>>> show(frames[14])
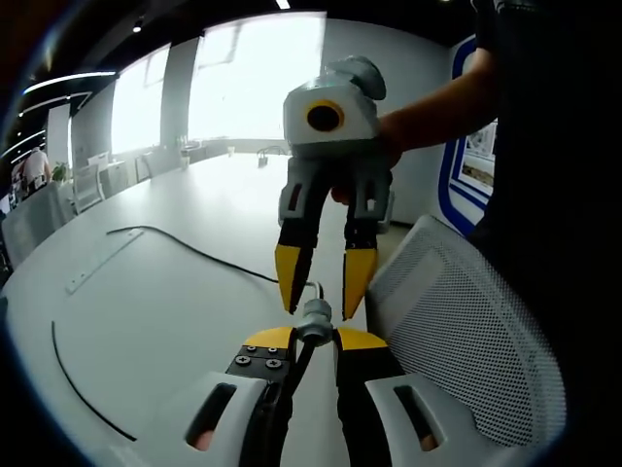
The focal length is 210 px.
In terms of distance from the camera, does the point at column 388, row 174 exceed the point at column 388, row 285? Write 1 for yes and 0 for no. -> 0
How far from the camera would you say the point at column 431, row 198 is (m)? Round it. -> 2.0 m
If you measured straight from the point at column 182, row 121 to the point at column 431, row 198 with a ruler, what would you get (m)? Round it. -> 3.6 m
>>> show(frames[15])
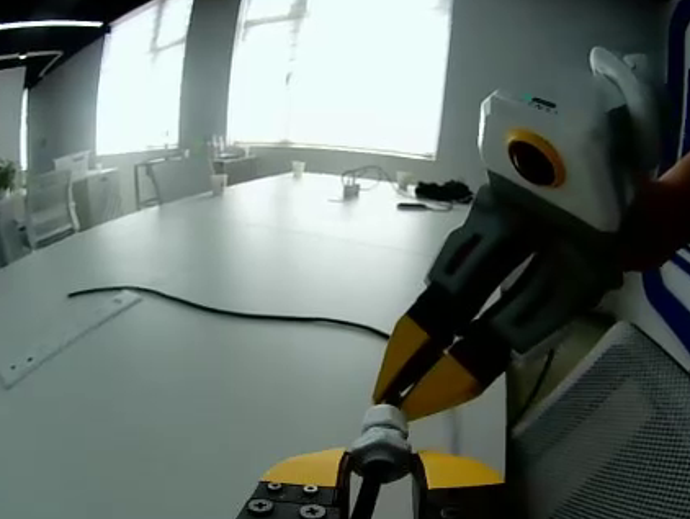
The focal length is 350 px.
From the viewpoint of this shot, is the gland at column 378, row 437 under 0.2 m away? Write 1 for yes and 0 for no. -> 1
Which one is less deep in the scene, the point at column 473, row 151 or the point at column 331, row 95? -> The point at column 473, row 151
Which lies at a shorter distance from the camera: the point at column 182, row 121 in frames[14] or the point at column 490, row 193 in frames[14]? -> The point at column 490, row 193 in frames[14]
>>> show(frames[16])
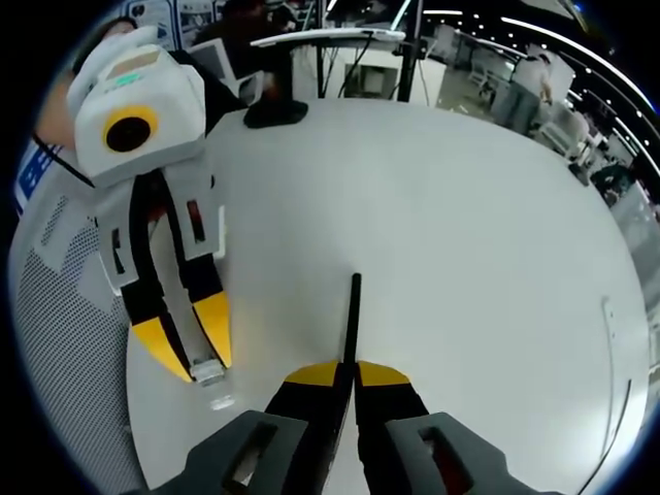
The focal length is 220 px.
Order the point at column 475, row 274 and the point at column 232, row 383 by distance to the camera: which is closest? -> The point at column 232, row 383
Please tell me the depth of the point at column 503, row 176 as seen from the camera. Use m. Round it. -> 0.2 m
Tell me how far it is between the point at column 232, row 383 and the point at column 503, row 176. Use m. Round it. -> 0.4 m
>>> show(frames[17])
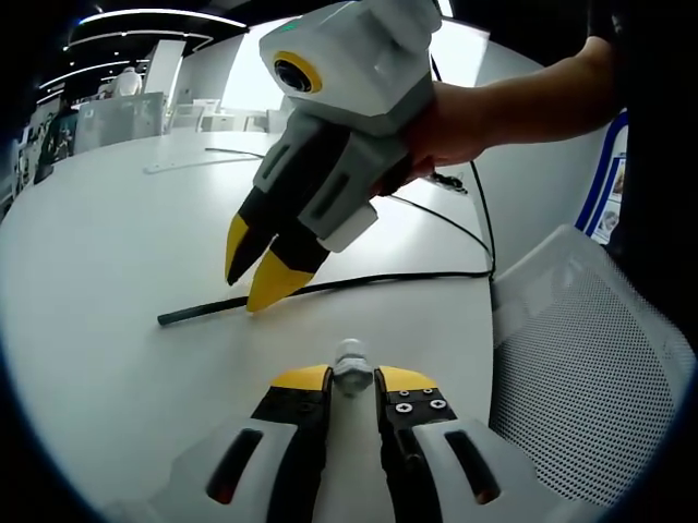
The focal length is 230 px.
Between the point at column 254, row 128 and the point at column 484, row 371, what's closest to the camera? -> The point at column 484, row 371
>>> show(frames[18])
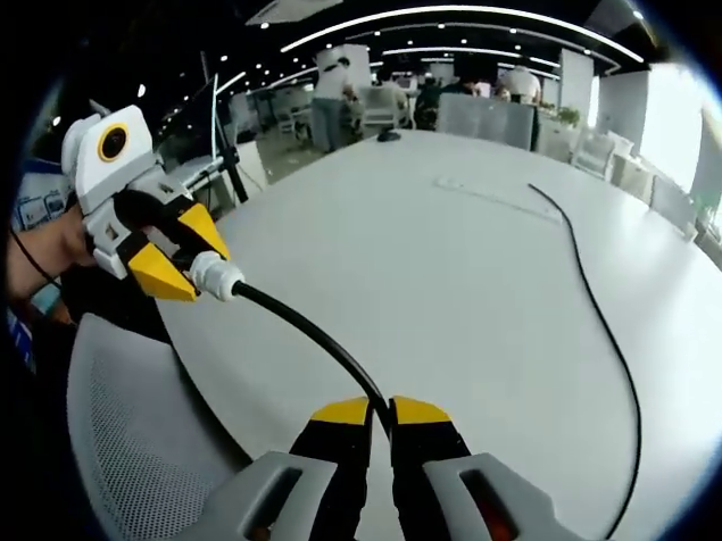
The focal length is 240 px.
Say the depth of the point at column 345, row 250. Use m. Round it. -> 0.4 m
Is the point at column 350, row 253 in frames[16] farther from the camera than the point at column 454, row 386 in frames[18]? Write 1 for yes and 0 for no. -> 0
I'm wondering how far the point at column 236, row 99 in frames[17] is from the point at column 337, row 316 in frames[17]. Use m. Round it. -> 4.9 m
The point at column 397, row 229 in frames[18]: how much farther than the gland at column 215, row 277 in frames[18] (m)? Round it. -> 0.3 m
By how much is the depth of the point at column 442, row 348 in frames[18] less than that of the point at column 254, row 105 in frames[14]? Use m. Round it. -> 1.9 m
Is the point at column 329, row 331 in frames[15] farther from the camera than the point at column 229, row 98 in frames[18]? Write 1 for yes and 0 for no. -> 0
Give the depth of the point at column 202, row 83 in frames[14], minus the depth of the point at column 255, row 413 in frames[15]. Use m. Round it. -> 1.7 m
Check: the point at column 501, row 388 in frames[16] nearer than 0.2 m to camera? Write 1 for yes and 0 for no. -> 1
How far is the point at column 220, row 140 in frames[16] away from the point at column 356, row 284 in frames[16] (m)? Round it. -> 0.3 m
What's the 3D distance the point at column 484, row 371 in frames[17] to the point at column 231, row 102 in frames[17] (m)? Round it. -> 5.1 m
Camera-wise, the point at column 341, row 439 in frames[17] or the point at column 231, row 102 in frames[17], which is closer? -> The point at column 341, row 439 in frames[17]
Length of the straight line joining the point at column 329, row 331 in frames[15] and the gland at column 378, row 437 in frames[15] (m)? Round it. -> 0.4 m
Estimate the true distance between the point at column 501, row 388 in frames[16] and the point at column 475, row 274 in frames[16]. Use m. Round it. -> 0.1 m
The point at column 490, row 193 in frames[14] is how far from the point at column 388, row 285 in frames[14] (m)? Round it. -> 1.5 m
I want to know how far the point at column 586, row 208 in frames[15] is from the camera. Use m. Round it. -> 0.1 m
